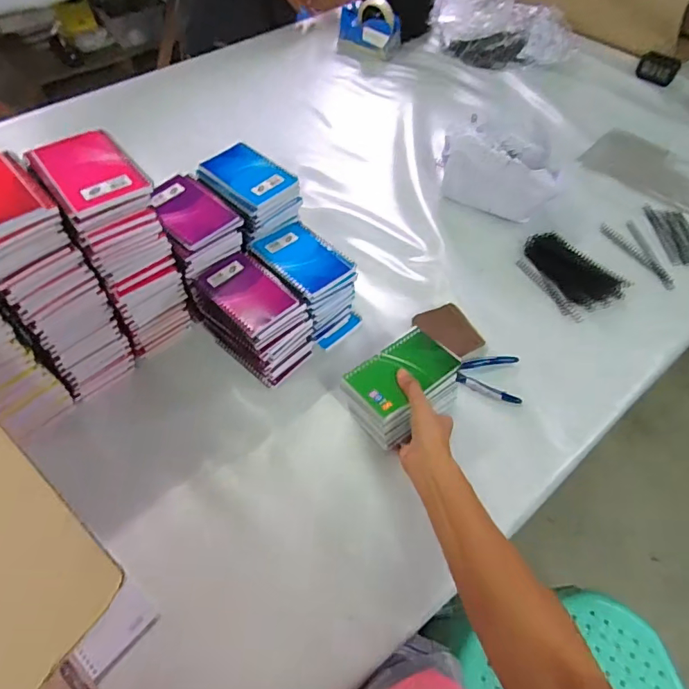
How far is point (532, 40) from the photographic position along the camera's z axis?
1.248m

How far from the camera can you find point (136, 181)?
53.6cm

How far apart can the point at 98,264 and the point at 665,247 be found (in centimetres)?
94.8

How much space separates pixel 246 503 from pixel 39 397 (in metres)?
0.299

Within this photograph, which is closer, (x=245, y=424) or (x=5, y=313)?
(x=5, y=313)

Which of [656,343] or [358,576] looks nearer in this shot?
[358,576]

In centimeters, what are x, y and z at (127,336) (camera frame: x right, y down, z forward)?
(-31.1, -1.1, 68.7)

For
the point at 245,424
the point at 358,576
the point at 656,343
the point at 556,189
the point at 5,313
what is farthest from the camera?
the point at 556,189

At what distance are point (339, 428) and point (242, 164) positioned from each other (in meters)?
0.423

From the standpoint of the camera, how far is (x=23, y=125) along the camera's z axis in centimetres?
104.5

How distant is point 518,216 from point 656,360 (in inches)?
13.25

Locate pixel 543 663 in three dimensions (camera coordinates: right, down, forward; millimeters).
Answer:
(143, 230, 344)

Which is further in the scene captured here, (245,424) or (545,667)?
(245,424)

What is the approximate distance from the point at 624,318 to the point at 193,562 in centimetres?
73.7

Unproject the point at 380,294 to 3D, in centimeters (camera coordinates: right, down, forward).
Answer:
(6.4, -8.8, 84.6)

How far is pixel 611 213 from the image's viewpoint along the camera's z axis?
938 millimetres

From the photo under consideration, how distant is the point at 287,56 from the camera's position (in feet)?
4.153

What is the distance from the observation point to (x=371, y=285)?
867 mm

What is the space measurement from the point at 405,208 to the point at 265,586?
68.8 centimetres

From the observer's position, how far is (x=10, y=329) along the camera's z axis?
549mm

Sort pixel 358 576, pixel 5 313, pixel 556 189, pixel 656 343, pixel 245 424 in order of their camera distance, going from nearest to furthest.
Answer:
pixel 5 313
pixel 358 576
pixel 245 424
pixel 656 343
pixel 556 189

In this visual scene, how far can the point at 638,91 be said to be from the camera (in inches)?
46.97

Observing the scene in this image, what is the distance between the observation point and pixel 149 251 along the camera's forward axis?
1.993ft
